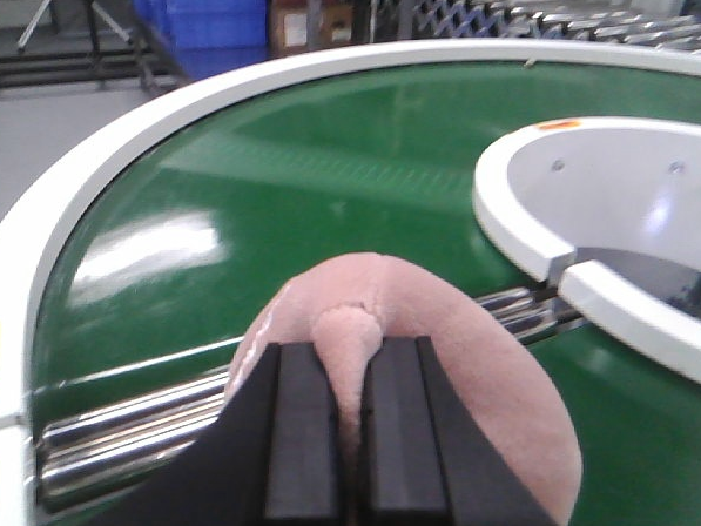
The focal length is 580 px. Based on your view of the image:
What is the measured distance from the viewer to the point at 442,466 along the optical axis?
0.085 metres

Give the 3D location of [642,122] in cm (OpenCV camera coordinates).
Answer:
(48.3, -23.2, 96.5)

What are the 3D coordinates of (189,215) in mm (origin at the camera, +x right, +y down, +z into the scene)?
(-204, -60, 737)

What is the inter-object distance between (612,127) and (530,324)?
1.700 ft

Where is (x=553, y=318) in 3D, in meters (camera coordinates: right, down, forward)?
(0.204, 0.056, 0.594)

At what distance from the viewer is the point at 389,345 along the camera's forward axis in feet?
0.387

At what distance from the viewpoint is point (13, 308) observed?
50.5 cm

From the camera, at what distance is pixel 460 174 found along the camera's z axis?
34.15 inches

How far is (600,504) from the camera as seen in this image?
421 mm

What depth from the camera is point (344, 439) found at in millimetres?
97

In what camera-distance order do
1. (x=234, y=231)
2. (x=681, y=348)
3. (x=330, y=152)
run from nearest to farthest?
(x=681, y=348), (x=234, y=231), (x=330, y=152)

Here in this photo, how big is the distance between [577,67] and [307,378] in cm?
146.0

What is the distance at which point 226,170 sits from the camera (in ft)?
2.804

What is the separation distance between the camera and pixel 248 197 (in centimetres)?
78.4

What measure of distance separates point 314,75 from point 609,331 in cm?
88.2

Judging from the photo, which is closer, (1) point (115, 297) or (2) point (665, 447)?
(2) point (665, 447)

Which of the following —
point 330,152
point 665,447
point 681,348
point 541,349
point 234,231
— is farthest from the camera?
point 330,152

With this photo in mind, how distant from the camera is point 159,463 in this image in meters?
0.443

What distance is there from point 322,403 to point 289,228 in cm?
62.7

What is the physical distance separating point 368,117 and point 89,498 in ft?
2.612

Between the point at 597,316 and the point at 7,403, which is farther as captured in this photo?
the point at 597,316

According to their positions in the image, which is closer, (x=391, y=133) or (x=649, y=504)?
(x=649, y=504)

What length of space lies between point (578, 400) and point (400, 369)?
44.3 centimetres
